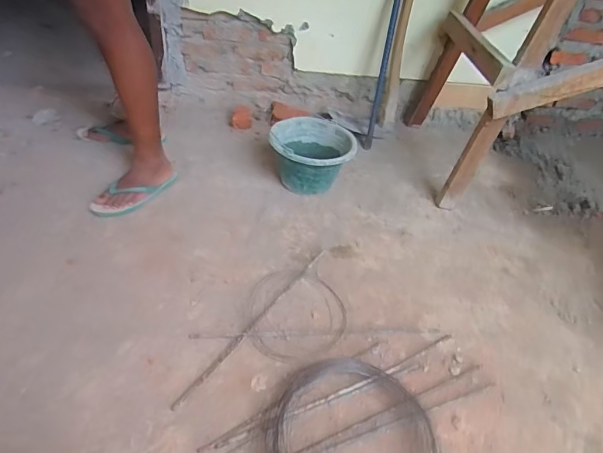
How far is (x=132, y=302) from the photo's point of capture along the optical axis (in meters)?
0.97

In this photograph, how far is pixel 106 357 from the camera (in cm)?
84.9

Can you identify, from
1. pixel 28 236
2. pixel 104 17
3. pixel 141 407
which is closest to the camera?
pixel 141 407

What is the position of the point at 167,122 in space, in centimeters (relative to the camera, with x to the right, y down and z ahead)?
(-48.5, -37.9, 155.5)

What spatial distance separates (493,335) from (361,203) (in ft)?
1.71

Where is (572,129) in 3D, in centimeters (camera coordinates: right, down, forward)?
(109.8, -39.4, 173.7)

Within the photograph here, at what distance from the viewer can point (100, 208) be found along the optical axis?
1155mm

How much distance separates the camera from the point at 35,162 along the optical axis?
133.2 centimetres

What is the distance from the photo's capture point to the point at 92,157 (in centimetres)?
131.5

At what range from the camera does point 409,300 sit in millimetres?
1037

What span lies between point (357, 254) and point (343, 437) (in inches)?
18.94

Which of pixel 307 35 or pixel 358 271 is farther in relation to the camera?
pixel 307 35

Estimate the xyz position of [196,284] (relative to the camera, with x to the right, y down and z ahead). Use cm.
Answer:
(-24.9, 13.6, 101.6)

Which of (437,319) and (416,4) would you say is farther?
(416,4)

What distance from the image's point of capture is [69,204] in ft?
3.91

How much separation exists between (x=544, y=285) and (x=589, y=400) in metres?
0.31

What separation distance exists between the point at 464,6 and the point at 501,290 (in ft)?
3.20

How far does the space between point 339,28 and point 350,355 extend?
44.75 inches

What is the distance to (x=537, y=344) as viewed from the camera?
97.1 cm

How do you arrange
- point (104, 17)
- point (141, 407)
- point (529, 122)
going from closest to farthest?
point (141, 407) < point (104, 17) < point (529, 122)

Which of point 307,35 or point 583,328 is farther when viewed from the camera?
point 307,35

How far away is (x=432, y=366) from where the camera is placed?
905 mm

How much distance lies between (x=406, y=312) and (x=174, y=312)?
1.745 ft
